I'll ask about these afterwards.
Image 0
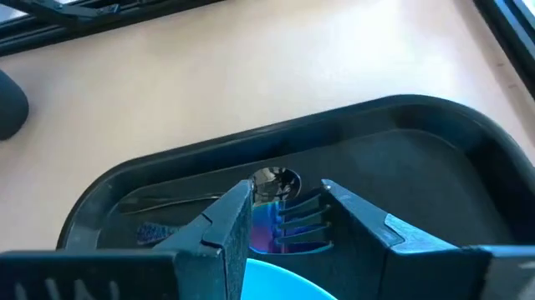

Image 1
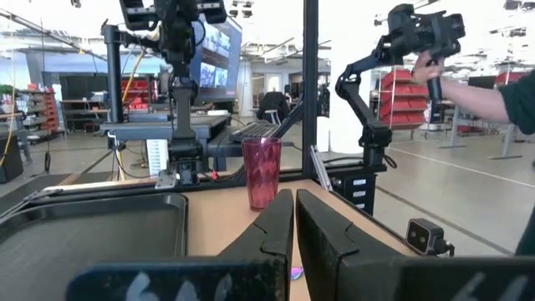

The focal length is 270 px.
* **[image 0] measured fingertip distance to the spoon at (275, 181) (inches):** 5.2
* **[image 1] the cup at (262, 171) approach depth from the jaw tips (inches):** 15.9
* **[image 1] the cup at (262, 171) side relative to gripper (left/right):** left
